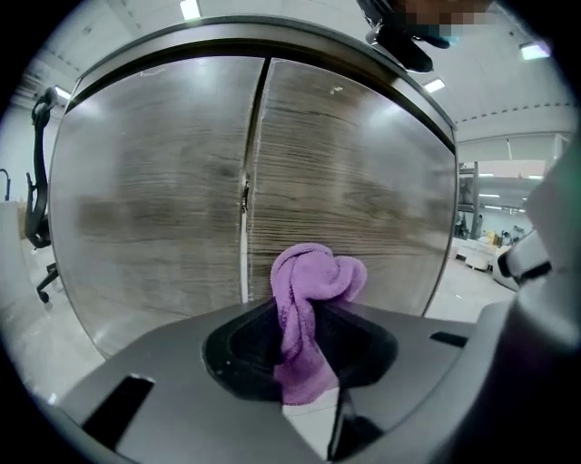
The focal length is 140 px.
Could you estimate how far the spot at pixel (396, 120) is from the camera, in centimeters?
around 13.1 centimeters
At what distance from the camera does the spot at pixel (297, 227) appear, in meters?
around 0.124 meters
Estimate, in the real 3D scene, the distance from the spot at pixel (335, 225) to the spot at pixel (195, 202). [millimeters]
around 130 millimeters
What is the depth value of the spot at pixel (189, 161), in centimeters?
around 9.5 centimeters
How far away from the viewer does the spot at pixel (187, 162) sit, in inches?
around 3.7 inches
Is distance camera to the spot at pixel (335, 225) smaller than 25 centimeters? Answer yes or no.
yes
